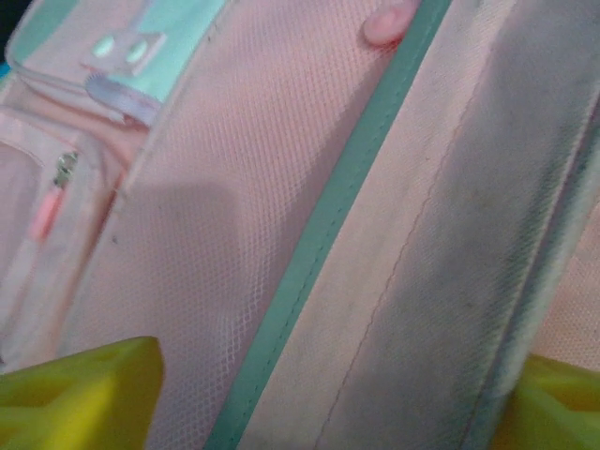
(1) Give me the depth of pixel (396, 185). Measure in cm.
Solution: 10.1 centimeters
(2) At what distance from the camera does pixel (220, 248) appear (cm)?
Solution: 12.6 centimeters
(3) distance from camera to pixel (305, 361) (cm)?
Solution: 9.5 centimeters
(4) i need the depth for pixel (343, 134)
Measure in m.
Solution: 0.123 meters
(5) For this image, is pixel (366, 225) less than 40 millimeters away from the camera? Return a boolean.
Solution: False
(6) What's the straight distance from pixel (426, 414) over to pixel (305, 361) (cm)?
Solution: 3.1 centimeters
